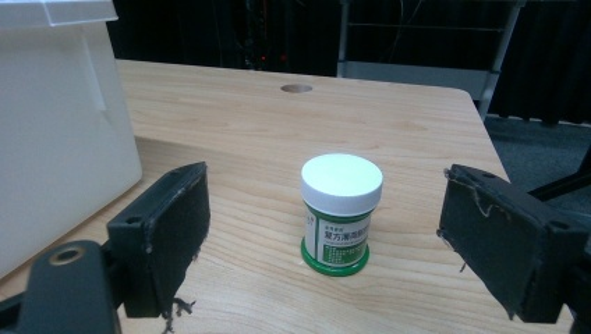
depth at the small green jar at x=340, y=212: 14.0 cm
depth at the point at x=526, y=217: 6.5 cm
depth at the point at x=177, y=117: 36.3 cm
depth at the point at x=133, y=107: 39.2 cm
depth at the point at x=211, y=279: 16.2 cm
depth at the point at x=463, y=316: 14.3 cm
